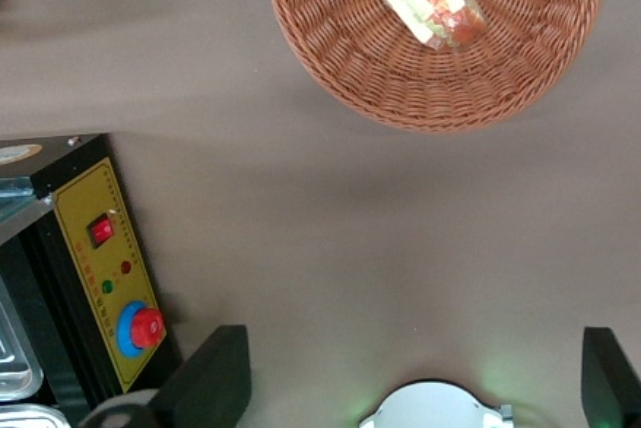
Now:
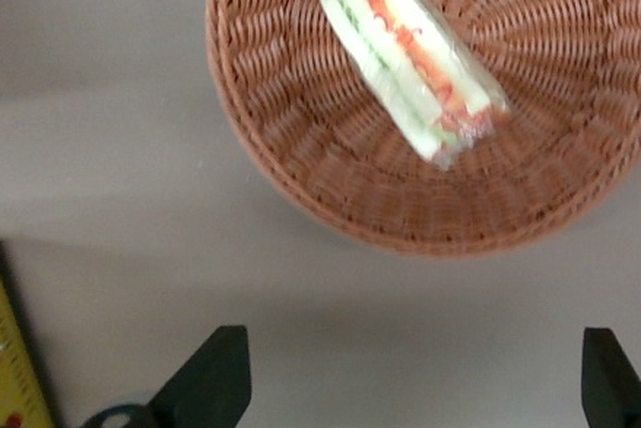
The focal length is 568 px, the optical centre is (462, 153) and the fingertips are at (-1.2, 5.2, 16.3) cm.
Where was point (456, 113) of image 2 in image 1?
[443, 11]
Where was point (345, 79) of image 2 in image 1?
[363, 2]
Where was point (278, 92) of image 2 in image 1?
[315, 12]
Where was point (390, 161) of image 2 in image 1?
[398, 65]
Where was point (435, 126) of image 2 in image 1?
[429, 20]
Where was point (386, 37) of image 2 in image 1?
out of view
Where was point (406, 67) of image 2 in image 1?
out of view
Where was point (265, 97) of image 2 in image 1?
[306, 14]
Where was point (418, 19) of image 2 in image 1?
out of view
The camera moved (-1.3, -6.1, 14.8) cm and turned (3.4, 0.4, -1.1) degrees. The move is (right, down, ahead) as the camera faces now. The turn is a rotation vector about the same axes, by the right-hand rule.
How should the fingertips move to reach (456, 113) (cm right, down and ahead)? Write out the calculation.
Match in image 1: (443, 11)
Lens distortion: small
Without the rotation = (443, 11) rotated by (-3.4, -0.4, 1.1) degrees = (442, 46)
Disparity in y = 46 - 113 = -67 px
Pixels from centre = 46 - 153 = -107 px
Depth = (focal length * move down - pixels from centre * move ahead) / disparity = (568 * (-6.1) - (-107) * 14.8) / (-67) = (-3464.8 - (-1583.6)) / (-67) = -1881.2 / (-67) = 28.1 cm
Right of the camera = (x - centre x) * depth / focal length = (456 - 462) * 28.1 / 568 = -0.3 cm
Down from the camera = (y - centre y) * depth / focal length = (113 - 153) * 28.1 / 568 = -2.0 cm
Offset = (right, down, depth) - fingertips = (-0.3, -2.0, 28.1) - (-1.2, 5.2, 16.3) = (0.9, -7.2, 11.8) cm
Between the fingers? no
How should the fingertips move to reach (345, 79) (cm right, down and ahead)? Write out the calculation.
Match in image 1: (363, 2)
Lens distortion: small
Without the rotation = (363, 2) rotated by (-3.4, -0.4, 1.1) degrees = (363, 36)
Disparity in y = 36 - 79 = -43 px
Pixels from centre = 36 - 153 = -117 px
Depth = (focal length * move down - pixels from centre * move ahead) / disparity = (568 * (-6.1) - (-117) * 14.8) / (-43) = (-3464.8 - (-1731.6)) / (-43) = -1733.2 / (-43) = 40.3 cm
Right of the camera = (x - centre x) * depth / focal length = (345 - 462) * 40.3 / 568 = -8.3 cm
Down from the camera = (y - centre y) * depth / focal length = (79 - 153) * 40.3 / 568 = -5.3 cm
Offset = (right, down, depth) - fingertips = (-8.3, -5.3, 40.3) - (-1.2, 5.2, 16.3) = (-7.1, -10.5, 24.0) cm
Between the fingers? no
